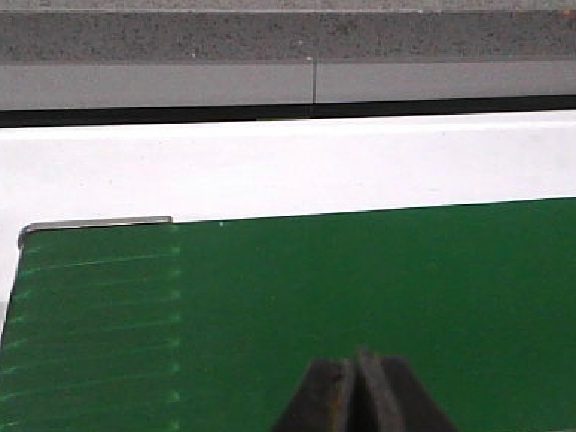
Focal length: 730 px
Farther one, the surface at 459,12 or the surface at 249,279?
The surface at 459,12.
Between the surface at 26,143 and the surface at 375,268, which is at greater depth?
The surface at 26,143.
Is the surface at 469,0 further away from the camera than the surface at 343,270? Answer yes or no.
Yes.
